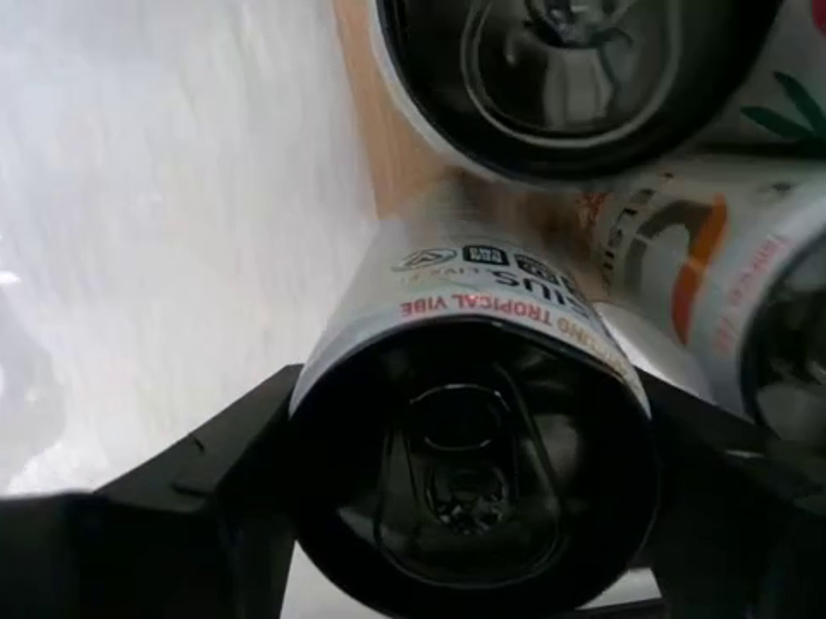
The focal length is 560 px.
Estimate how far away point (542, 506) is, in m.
0.09
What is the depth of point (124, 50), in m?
0.25
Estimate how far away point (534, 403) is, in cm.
8.4
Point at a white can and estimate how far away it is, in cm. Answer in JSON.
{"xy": [472, 413], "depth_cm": 8.6}
